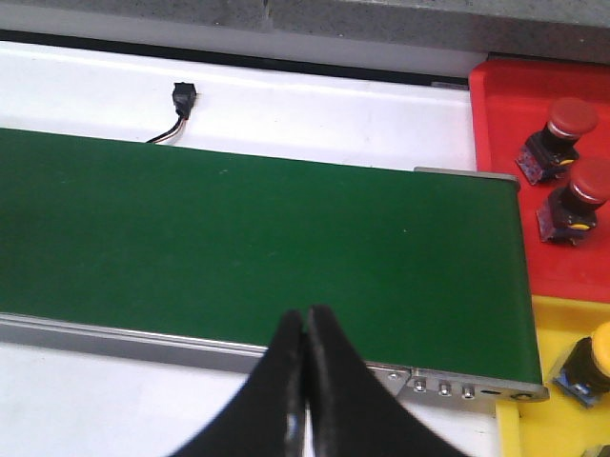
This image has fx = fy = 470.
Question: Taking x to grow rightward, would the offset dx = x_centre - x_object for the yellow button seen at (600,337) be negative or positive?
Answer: Negative.

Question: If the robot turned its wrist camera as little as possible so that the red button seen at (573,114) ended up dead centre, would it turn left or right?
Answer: Right.

